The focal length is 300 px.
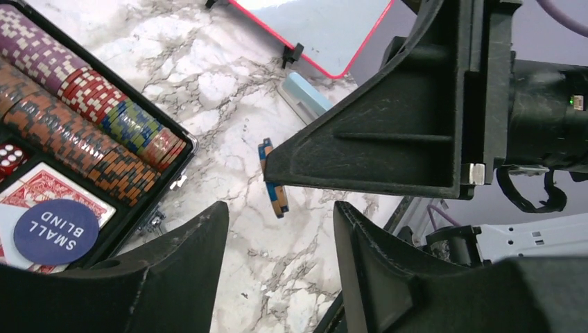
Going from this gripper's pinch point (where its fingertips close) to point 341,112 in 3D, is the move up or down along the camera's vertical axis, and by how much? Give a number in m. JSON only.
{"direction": "up", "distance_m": 0.045}

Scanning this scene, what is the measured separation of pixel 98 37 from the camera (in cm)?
32.7

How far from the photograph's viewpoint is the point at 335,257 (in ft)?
1.43

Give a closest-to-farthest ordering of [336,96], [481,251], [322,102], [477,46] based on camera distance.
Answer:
[477,46] < [481,251] < [322,102] < [336,96]

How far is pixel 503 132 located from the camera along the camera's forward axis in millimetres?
126

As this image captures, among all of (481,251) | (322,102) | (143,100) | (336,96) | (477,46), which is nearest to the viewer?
(477,46)

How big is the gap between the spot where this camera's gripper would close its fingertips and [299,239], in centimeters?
26.7

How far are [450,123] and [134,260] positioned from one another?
0.12 meters

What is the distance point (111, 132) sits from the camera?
265mm

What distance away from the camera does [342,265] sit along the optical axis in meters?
0.12

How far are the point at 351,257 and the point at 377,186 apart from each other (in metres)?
0.04

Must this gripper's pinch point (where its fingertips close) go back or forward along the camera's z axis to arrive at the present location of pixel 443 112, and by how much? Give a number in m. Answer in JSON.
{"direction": "back", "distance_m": 0.018}

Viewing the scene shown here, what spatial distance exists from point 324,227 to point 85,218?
0.30 metres

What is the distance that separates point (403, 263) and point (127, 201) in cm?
24.4

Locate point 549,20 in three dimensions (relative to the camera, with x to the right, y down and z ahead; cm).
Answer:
(43.4, -25.7, 51.2)

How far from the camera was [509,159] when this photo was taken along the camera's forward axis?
152mm

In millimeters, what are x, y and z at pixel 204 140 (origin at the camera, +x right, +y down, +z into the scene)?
(-113, -36, 367)

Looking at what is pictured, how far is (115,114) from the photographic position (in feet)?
0.86

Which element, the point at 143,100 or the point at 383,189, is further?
the point at 143,100

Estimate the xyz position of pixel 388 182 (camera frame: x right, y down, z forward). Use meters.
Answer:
(0.040, 0.006, 0.131)

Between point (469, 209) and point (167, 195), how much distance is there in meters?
0.69

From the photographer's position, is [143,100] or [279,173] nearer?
[279,173]

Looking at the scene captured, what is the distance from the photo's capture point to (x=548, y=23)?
0.51m

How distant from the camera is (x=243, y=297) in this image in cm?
32.1

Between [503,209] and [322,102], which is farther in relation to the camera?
[503,209]

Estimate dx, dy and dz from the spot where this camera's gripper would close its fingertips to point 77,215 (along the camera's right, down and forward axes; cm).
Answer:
(-15.7, 1.5, 7.4)

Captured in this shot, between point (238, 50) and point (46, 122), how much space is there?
1.007 feet
